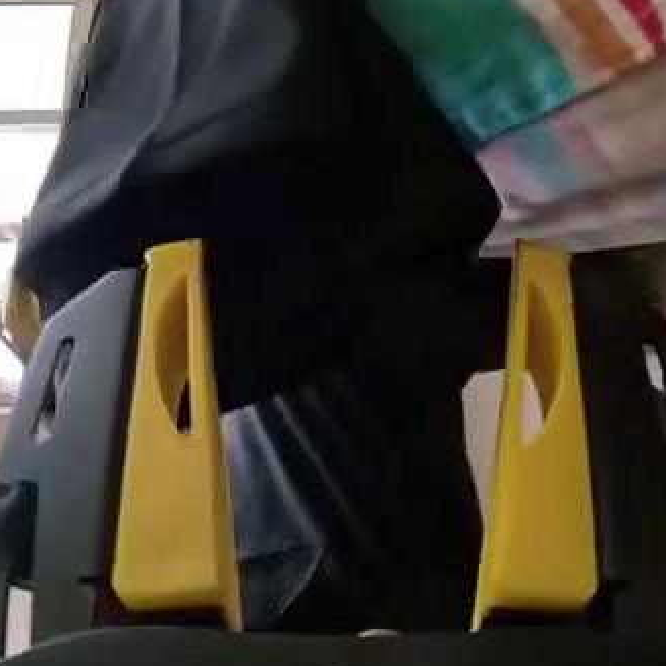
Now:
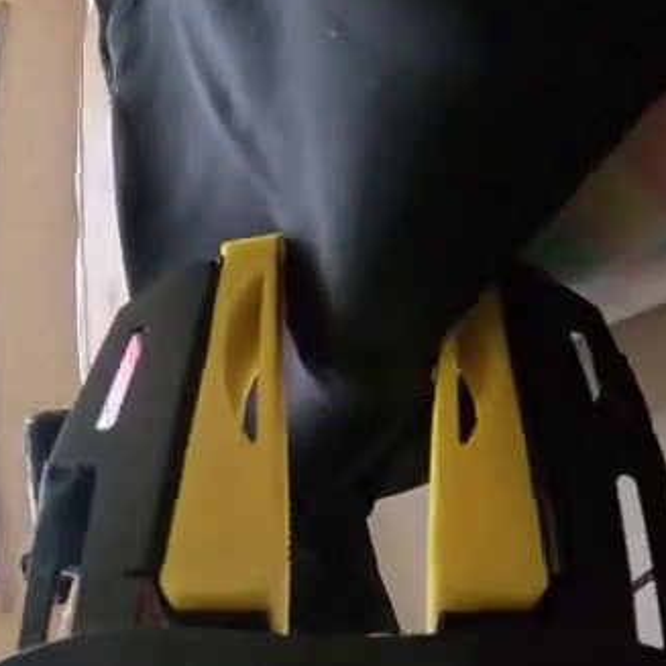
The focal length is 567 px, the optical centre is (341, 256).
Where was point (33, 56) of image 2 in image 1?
out of view
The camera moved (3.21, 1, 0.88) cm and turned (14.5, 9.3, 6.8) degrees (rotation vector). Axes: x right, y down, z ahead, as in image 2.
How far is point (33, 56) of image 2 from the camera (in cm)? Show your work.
Match in image 1: out of view, so can't triangulate
Depth by eye: about 165.4 cm
